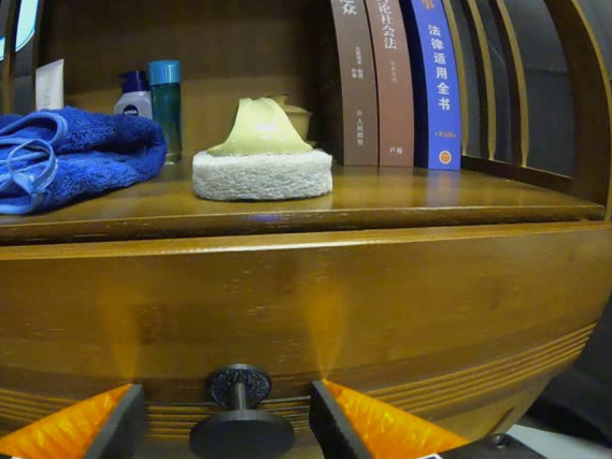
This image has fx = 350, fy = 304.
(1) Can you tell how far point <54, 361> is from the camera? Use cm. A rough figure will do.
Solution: The depth is 11 centimeters.
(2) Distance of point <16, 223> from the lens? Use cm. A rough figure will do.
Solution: Somewhere near 12 centimeters.
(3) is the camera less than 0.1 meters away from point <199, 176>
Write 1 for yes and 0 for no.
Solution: 0
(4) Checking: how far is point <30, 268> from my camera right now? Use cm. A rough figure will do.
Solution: The depth is 10 centimeters.
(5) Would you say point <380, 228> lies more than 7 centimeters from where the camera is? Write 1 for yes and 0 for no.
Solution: 1
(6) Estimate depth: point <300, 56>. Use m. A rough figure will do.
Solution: 0.44 meters from the camera.
